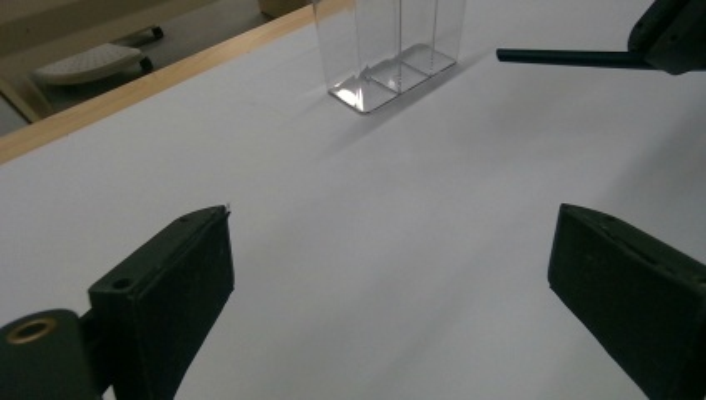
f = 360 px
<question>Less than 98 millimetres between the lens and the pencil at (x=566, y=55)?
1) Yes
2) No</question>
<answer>2) No</answer>
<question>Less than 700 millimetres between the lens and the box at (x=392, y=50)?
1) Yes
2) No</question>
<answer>1) Yes</answer>
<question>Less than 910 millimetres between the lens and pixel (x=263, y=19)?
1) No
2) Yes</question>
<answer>1) No</answer>
